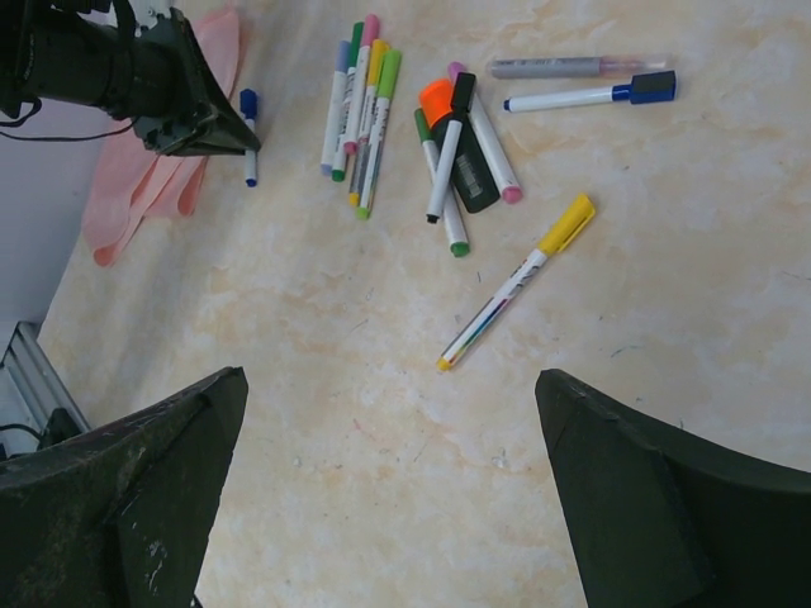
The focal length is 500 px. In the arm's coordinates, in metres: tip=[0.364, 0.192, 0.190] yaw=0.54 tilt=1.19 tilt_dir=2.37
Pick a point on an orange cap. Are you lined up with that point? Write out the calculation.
Orange cap: at (435, 98)
Going straight down, the gripper lands at: (554, 404)
Gap right in the picture ~ -0.064 m
Gap up in the picture ~ 0.219 m
Picture right, in the arm's axes = (cos(yaw), sin(yaw)) = (cos(0.54), sin(0.54)) = (0.858, 0.514)
Picture up, in the arm's axes = (-sin(yaw), cos(yaw)) = (-0.514, 0.858)
Move = gap right * picture right + gap up * picture up = -0.064 * (0.858, 0.514) + 0.219 * (-0.514, 0.858) = (-0.167, 0.155) m
New position = tip + move = (0.364, 0.192) + (-0.167, 0.155) = (0.197, 0.347) m
Length of the move = sqrt((-0.167)**2 + 0.155**2) = 0.228 m
Lined up (within 0.02 m)? 0.228 >= 0.02, so no
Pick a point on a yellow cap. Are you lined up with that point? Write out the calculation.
Yellow cap: at (581, 212)
Going straight down, the gripper lands at: (554, 404)
Gap right in the picture ~ 0.028 m
Gap up in the picture ~ 0.110 m
Picture right, in the arm's axes = (cos(yaw), sin(yaw)) = (cos(0.54), sin(0.54)) = (0.858, 0.514)
Picture up, in the arm's axes = (-sin(yaw), cos(yaw)) = (-0.514, 0.858)
Move = gap right * picture right + gap up * picture up = 0.028 * (0.858, 0.514) + 0.110 * (-0.514, 0.858) = (-0.033, 0.109) m
New position = tip + move = (0.364, 0.192) + (-0.033, 0.109) = (0.331, 0.301) m
Length of the move = sqrt((-0.033)**2 + 0.109**2) = 0.114 m
Lined up (within 0.02 m)? 0.114 >= 0.02, so no
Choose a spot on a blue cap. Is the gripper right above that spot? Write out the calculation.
Blue cap: at (249, 100)
Going straight down, the gripper lands at: (554, 404)
Gap right in the picture ~ -0.279 m
Gap up in the picture ~ 0.307 m
Picture right, in the arm's axes = (cos(yaw), sin(yaw)) = (cos(0.54), sin(0.54)) = (0.858, 0.514)
Picture up, in the arm's axes = (-sin(yaw), cos(yaw)) = (-0.514, 0.858)
Move = gap right * picture right + gap up * picture up = -0.279 * (0.858, 0.514) + 0.307 * (-0.514, 0.858) = (-0.397, 0.120) m
New position = tip + move = (0.364, 0.192) + (-0.397, 0.120) = (-0.033, 0.312) m
Length of the move = sqrt((-0.397)**2 + 0.120**2) = 0.415 m
Lined up (within 0.02 m)? 0.415 >= 0.02, so no
